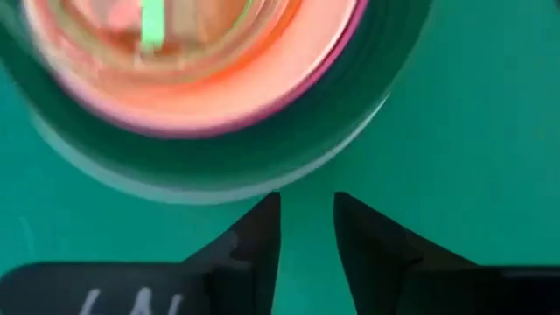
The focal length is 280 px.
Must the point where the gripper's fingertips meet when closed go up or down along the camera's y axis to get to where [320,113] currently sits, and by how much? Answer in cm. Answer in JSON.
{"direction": "up", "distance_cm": 4.3}

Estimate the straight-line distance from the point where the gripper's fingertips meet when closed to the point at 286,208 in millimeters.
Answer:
61

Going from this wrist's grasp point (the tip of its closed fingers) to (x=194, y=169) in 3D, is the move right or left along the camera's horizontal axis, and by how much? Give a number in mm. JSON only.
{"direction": "left", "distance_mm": 55}

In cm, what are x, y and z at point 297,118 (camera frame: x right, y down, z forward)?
(0.8, -2.2, 14.4)

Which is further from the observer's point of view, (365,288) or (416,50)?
(416,50)

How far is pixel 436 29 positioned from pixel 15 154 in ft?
0.903

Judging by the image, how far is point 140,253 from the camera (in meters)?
0.172

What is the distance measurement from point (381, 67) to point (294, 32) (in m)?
0.047

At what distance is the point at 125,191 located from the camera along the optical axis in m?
0.175

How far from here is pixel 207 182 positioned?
5.88 inches

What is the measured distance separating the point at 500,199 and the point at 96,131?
8.89 inches

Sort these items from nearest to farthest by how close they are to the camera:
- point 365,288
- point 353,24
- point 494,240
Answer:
1. point 365,288
2. point 353,24
3. point 494,240

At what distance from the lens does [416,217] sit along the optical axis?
165 mm

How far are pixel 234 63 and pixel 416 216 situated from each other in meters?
0.133

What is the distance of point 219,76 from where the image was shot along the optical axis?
140 millimetres

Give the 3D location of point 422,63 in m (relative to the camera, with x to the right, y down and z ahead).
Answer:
(0.084, -0.059, 0.170)

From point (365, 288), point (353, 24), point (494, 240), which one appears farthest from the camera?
point (494, 240)

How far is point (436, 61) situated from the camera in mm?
169

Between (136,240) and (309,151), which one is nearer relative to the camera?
(309,151)

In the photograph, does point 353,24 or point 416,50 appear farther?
point 416,50

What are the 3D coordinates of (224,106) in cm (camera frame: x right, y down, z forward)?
(-2.8, -2.6, 13.7)

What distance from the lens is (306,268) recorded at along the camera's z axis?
0.547 ft

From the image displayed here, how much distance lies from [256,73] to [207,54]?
0.028 metres

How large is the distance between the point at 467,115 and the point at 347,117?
0.267 ft

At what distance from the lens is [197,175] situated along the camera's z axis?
14.7 cm

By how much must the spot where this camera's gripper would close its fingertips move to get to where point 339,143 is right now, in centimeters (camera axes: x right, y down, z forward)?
(2.1, -2.9, 4.3)

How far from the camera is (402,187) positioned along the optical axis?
166 mm
